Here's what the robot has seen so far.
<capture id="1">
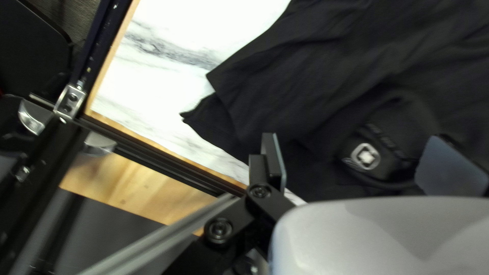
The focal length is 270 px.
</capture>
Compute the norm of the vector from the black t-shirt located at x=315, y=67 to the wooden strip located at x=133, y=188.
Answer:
30.9 centimetres
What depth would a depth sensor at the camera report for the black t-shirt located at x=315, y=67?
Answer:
26.7 centimetres
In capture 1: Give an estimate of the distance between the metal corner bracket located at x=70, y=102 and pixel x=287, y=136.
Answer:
24.7 centimetres
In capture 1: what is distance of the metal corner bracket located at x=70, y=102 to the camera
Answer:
29.5 centimetres
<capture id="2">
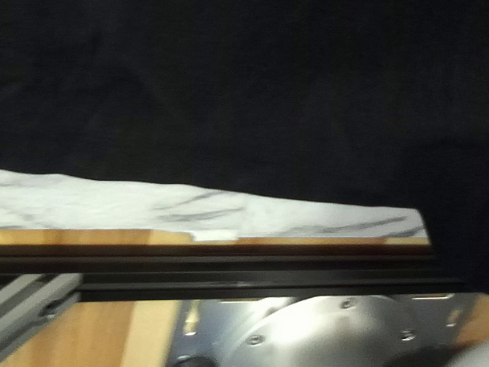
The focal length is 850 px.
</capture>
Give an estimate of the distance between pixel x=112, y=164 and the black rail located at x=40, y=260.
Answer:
6.9 centimetres
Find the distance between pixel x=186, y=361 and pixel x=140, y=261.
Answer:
9.0 centimetres
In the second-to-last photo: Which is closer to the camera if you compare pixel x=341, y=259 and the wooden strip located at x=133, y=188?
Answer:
pixel x=341, y=259
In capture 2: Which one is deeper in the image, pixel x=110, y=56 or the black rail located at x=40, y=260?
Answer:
the black rail located at x=40, y=260
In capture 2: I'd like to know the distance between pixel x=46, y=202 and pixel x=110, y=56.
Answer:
8.8 centimetres
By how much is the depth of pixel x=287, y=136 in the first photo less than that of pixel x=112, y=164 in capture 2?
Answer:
5.7 centimetres
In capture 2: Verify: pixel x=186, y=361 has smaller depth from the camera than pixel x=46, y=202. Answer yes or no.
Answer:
no
